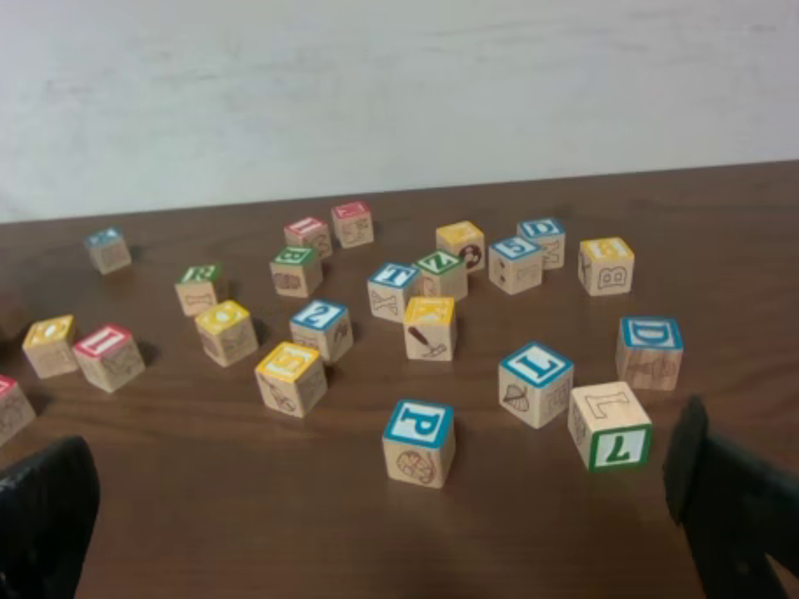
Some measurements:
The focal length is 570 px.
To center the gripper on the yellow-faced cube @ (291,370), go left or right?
Left
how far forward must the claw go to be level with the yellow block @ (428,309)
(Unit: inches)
10.1 in
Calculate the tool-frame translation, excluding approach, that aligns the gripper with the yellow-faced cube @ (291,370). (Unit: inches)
2.1 in left, 4.6 in down
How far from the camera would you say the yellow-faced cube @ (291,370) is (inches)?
13.2 in
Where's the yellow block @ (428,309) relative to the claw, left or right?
Right
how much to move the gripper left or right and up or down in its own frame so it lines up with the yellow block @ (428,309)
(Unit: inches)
1.2 in right, 3.9 in down
